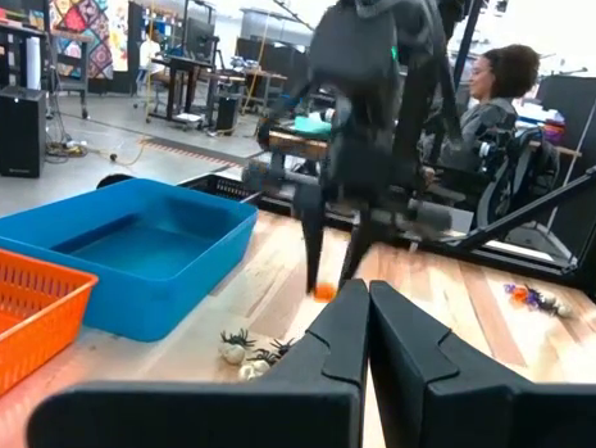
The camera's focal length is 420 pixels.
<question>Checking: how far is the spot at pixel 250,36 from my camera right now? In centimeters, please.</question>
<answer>484 cm</answer>
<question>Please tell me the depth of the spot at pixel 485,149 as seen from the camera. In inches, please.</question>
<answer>63 in</answer>
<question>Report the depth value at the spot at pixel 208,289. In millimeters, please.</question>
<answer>471 mm</answer>
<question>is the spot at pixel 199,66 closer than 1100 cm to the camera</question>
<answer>Yes</answer>
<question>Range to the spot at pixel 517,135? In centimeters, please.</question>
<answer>178 cm</answer>
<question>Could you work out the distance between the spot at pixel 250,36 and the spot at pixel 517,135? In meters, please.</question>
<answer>3.84 m</answer>
